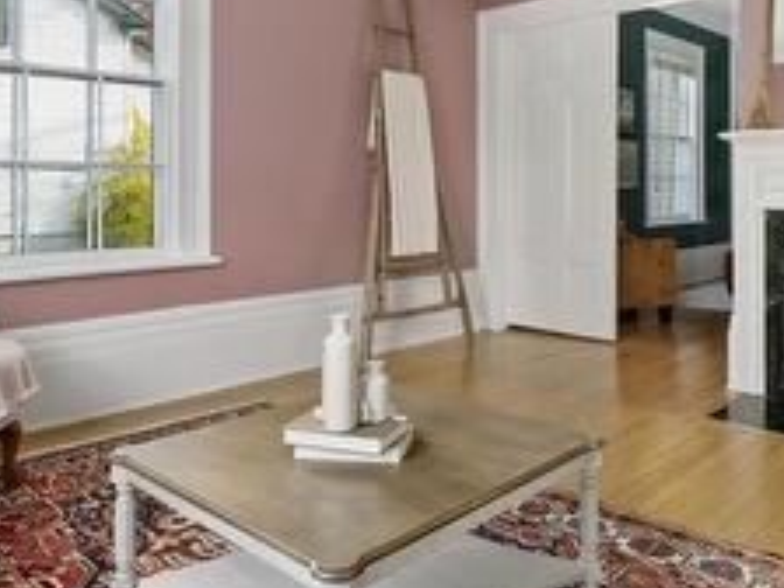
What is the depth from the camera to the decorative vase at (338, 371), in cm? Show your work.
Opposite edges: (338, 312), (338, 431)
Real size parallel to the image plane ≈ 27.1 cm
Size in the image = 431 - 312 = 119 px
Focal length ≈ 770 px
Distance from the camera = focal length × real size / size in the image = 770 × 27.1 / 119 = 175.4 cm
